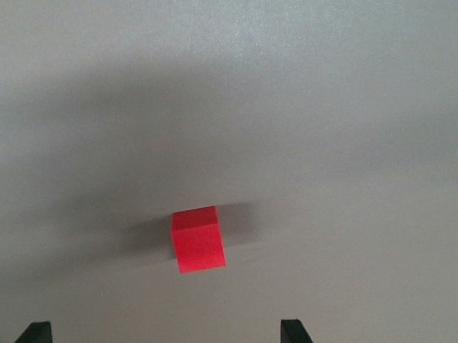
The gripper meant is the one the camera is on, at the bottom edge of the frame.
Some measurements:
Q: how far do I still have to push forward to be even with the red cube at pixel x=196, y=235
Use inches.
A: approximately 4.6 in
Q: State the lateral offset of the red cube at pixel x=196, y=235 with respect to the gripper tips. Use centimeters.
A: 1.4 cm right
